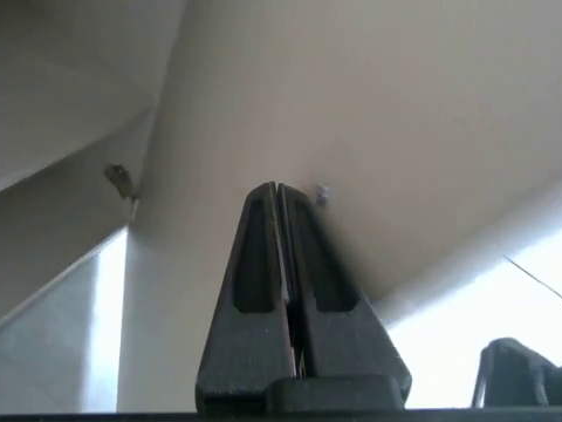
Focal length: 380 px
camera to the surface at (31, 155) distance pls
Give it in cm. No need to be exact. ~39cm
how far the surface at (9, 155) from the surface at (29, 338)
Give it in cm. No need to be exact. ~41cm
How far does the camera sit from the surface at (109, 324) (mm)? ~721mm
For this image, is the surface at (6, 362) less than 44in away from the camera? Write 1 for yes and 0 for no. 1
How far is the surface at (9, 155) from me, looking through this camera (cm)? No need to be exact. ~38cm
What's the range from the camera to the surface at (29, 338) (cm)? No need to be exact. ~63cm
